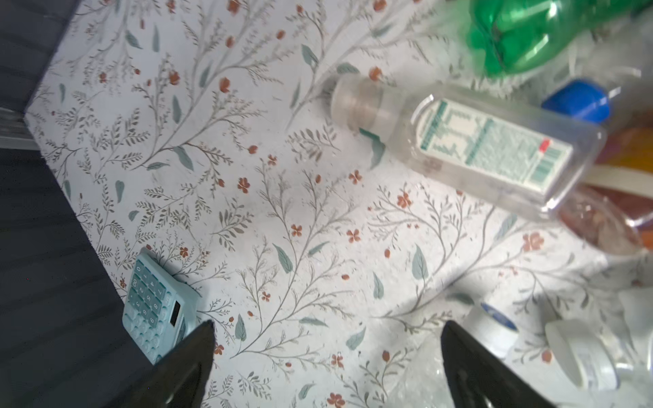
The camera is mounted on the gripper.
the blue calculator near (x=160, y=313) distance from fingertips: 30.4 centimeters
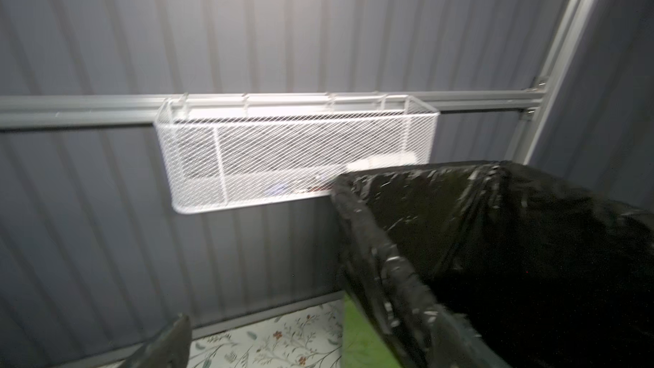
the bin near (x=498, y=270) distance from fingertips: 43.6 centimeters
